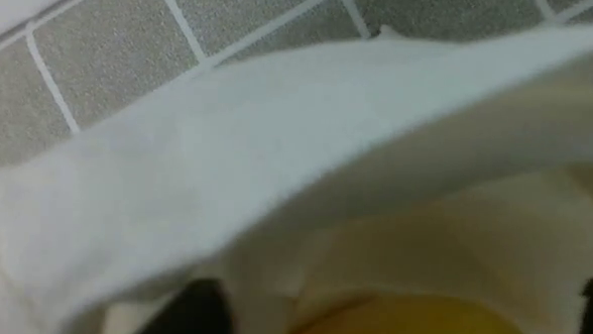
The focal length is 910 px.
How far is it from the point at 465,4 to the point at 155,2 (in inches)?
3.86

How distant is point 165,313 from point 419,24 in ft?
0.538

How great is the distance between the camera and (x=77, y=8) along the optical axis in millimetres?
296

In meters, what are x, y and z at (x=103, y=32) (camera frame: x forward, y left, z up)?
(0.292, 0.060, 0.042)

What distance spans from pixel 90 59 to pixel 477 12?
12.4 centimetres

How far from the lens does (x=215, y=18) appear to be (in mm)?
278

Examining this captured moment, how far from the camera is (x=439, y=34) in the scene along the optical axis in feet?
0.820

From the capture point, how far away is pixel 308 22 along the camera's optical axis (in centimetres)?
26.6

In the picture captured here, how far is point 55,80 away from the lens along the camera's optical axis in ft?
0.977

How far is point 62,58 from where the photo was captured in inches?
11.70

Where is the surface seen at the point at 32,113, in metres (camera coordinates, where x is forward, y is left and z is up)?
(0.300, 0.084, 0.017)

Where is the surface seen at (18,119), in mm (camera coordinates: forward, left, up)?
(302, 88, 15)

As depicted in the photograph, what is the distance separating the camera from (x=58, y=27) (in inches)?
11.74

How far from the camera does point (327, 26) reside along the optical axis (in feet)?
0.863

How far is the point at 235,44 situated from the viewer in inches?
10.81
